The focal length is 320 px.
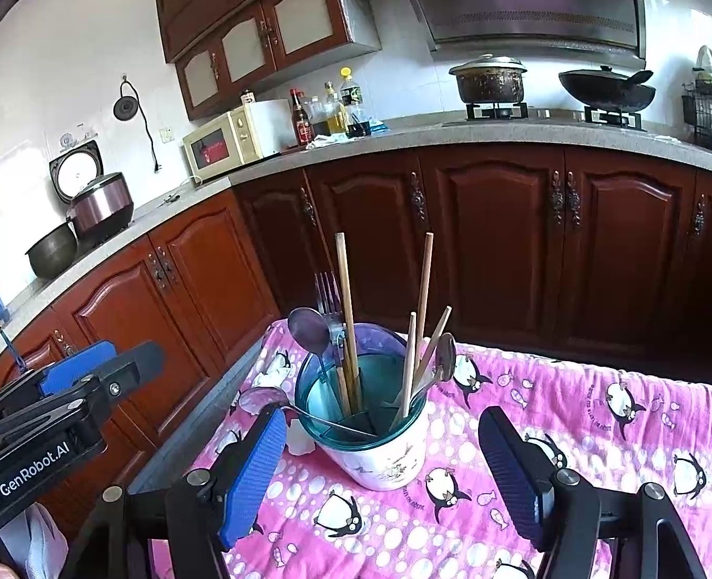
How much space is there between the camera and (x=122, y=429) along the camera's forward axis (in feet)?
2.770

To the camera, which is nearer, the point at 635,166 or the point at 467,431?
the point at 467,431

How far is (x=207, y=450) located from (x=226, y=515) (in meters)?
0.400

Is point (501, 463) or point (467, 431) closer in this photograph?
point (501, 463)

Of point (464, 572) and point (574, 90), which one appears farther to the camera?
point (574, 90)

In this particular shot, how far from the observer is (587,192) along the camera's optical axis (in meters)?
0.655

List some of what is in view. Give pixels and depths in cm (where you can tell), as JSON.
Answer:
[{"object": "metal fork", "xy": [326, 291]}, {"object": "round-bowled metal spoon", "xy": [307, 329], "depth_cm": 29.8}, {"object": "teal plastic insert", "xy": [375, 428]}, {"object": "pink penguin-print cloth", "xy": [585, 455], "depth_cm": 24.6}]

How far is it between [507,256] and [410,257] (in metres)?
0.313

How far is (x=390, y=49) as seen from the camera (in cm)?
115.2

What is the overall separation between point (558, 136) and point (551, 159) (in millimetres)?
69

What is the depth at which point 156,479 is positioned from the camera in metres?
0.934

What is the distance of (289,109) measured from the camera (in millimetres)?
1463

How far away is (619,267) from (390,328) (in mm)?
857

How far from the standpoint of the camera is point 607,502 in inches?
2.13

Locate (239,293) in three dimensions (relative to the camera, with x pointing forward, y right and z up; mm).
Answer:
(1325, -497, -11)

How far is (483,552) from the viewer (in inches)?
8.05

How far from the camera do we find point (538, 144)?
66.6cm

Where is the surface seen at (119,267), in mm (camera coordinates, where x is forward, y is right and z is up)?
(862, -779, 99)
